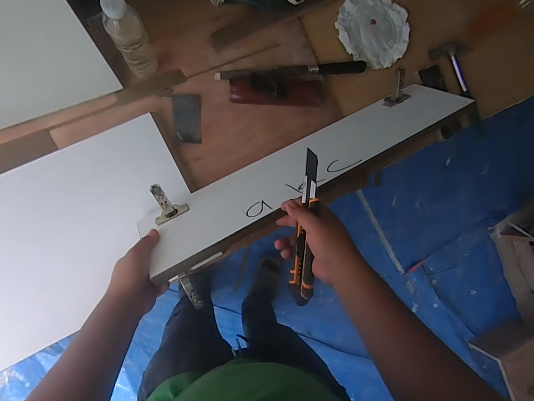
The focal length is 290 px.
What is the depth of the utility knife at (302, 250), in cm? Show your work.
Edge pixels: (307, 147), (301, 306)
True span across the line of sight ≈ 23.6 cm
Span in the image = sqrt((307 - 301)^2 + (306 - 147)^2) = 159 px
Distance = focal length * true span / span in the image = 290 * 23.6 / 159 = 43.0 cm
